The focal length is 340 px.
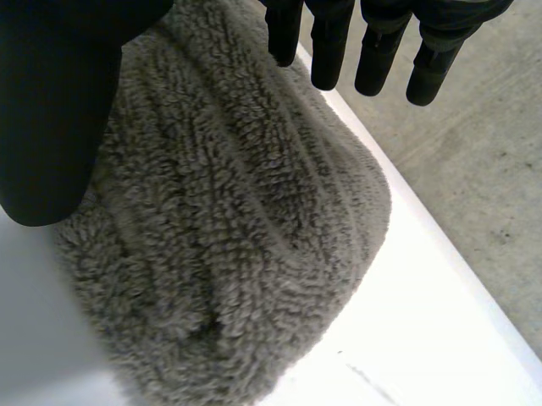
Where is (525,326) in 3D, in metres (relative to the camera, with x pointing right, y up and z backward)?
(0.403, -0.199, -0.517)

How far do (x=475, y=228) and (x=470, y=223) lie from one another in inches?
0.44

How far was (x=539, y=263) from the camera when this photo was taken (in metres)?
0.507

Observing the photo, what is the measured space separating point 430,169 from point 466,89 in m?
0.148

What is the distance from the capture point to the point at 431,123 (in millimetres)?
607

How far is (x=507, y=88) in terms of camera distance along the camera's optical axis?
534mm

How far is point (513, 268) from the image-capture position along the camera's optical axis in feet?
1.728

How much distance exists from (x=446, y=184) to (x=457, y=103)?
0.144m

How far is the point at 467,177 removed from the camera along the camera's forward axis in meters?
0.568

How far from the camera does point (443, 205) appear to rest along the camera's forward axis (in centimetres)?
59.2

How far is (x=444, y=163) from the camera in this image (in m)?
0.592

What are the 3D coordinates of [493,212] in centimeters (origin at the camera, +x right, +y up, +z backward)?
(37.0, -2.1, -54.4)

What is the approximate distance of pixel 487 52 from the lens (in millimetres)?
555

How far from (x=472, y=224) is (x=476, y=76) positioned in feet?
0.829

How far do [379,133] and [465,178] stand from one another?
0.180 metres

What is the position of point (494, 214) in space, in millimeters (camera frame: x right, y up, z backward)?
(372, -23, -542)

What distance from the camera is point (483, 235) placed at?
55.3 centimetres
